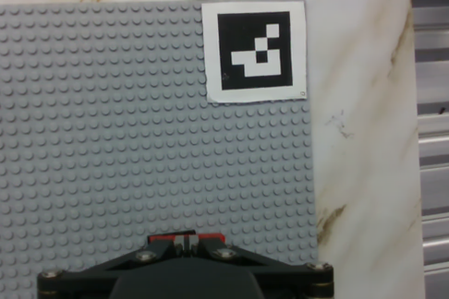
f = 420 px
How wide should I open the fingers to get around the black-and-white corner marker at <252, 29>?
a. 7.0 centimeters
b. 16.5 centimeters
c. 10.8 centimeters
a
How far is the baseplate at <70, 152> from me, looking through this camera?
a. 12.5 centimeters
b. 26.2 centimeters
b
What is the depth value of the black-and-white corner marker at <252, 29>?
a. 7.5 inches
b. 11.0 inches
b
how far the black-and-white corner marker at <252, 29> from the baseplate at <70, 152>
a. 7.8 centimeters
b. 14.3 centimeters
b
